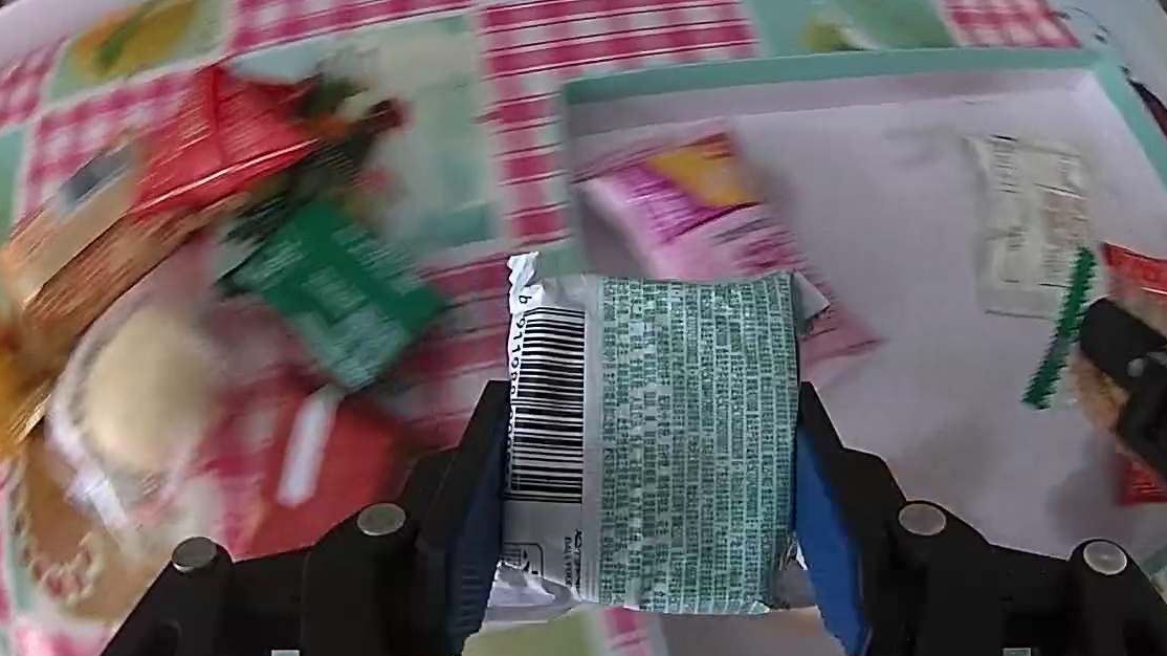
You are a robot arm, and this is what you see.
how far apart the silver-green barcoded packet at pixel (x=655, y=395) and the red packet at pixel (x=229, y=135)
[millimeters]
It comes to 171 mm.

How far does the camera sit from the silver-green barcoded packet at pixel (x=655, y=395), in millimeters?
I'd estimate 100 mm.

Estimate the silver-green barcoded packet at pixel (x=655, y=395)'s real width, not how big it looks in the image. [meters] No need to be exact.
Looks like 0.05 m.

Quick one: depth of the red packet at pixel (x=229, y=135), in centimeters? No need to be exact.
I'd say 18 cm.

